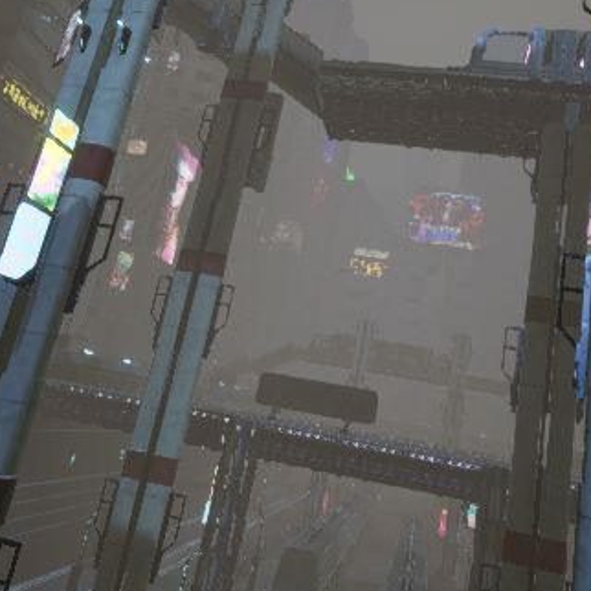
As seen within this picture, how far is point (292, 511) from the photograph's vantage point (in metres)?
80.8

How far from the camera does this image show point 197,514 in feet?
220

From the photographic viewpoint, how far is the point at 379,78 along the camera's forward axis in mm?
29023

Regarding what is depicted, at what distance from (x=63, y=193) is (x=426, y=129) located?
19368mm

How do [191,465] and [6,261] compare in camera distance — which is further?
[191,465]

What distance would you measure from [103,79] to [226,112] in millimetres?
11888

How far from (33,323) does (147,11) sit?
982 centimetres

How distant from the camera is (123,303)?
217 ft

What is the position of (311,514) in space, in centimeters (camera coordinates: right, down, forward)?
(188, 2222, 6229)

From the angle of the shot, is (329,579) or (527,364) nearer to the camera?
(527,364)

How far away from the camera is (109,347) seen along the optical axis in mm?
65483

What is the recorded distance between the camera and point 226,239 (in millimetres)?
27354

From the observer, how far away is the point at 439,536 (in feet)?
240

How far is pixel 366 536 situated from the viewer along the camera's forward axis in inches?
3072

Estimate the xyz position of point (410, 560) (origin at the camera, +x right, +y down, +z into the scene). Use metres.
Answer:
(7.41, 16.59, 38.08)

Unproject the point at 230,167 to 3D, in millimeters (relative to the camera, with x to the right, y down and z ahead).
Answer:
(-3031, -6213, 28062)

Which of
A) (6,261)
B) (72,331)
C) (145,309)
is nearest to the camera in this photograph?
(6,261)

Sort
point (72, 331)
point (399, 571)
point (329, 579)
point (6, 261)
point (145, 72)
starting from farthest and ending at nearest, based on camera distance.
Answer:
point (145, 72) > point (72, 331) > point (329, 579) > point (399, 571) > point (6, 261)

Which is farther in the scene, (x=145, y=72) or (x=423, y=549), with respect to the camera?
(x=145, y=72)

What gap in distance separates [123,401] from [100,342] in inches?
1319

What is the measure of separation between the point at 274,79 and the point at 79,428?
26516 mm

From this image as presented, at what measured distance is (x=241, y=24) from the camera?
29772mm

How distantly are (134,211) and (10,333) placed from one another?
5407 cm
